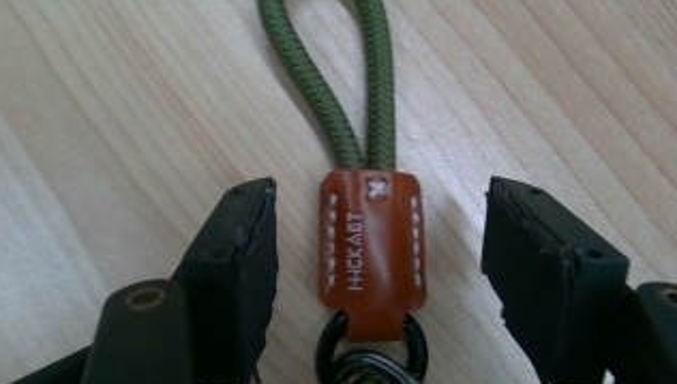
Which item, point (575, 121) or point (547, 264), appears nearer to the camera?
point (547, 264)

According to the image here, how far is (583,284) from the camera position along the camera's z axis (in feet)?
0.221

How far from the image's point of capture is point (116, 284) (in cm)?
11.8

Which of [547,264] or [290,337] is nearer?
[547,264]

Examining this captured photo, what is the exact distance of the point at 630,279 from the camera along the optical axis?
11.9 cm

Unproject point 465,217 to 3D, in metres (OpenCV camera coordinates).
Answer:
(0.033, 0.007, 0.120)

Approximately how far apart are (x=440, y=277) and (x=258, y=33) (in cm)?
8.1

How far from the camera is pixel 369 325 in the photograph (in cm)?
10.7

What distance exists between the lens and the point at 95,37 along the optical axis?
0.412 feet

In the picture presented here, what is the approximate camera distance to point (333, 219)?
11.0 cm

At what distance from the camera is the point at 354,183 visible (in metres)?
0.109

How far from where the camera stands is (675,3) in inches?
5.04

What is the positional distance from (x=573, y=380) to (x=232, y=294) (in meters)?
0.054

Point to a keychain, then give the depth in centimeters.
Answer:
[371,252], 10.8 centimeters

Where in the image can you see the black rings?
(371, 370)

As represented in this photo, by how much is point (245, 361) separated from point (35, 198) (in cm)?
8.3

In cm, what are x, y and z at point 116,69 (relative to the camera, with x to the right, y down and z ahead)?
(-5.9, -3.3, 12.5)

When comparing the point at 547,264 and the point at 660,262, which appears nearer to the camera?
the point at 547,264

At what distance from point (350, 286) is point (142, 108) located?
0.072 meters
